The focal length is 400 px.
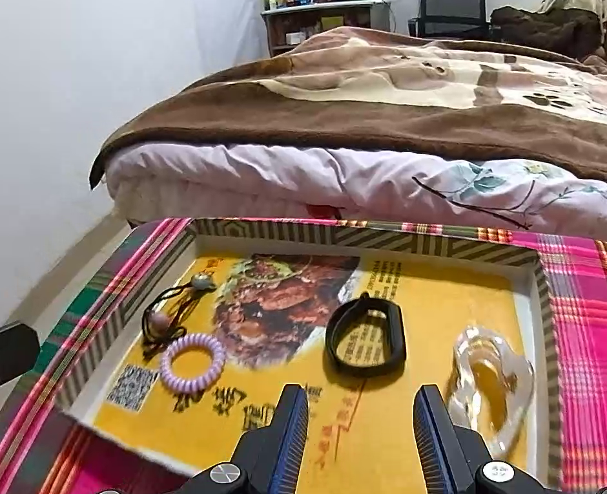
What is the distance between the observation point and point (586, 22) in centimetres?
165.3

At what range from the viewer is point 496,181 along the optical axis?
1.812ft

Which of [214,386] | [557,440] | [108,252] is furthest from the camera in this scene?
[108,252]

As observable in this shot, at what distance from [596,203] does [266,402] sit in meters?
0.545

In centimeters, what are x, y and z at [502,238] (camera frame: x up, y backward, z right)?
(1.2, -35.1, 19.1)

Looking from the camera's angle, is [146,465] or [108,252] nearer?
[146,465]

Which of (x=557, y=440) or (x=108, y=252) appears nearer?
(x=557, y=440)

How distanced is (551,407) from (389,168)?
484mm

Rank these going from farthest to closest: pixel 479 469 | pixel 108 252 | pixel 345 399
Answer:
1. pixel 108 252
2. pixel 345 399
3. pixel 479 469

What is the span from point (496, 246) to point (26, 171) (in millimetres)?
1444

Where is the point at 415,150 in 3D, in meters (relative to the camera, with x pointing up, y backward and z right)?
(0.170, -0.655, 0.188)

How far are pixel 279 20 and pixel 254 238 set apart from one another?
99.82 inches

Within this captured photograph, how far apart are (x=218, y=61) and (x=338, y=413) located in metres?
2.194

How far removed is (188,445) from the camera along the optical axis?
22.9 cm

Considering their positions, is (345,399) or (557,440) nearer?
(557,440)

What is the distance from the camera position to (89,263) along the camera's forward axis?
4.694ft

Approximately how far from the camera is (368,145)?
0.684 meters

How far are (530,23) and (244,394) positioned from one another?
2.460 metres

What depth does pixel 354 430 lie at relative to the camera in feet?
0.724

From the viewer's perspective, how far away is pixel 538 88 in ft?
3.203

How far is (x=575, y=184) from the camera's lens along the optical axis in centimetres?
50.8

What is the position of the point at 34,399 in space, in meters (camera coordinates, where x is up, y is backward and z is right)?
(-0.123, -0.278, -0.248)

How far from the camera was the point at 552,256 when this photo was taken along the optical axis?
322 millimetres
